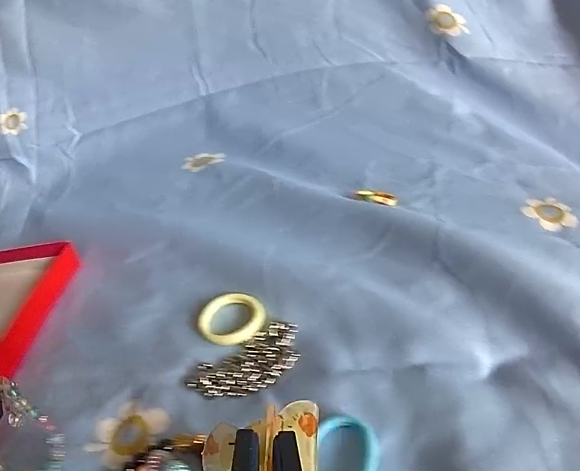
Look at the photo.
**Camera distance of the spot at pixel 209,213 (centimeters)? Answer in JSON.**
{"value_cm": 35.2}

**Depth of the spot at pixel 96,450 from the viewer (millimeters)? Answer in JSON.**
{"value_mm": 190}

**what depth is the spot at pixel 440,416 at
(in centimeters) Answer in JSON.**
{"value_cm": 17.2}

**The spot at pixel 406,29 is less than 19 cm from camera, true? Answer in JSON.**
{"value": false}

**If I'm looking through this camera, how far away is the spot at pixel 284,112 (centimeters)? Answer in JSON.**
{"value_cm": 46.2}

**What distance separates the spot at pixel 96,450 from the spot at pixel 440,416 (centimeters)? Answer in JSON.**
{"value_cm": 18.1}

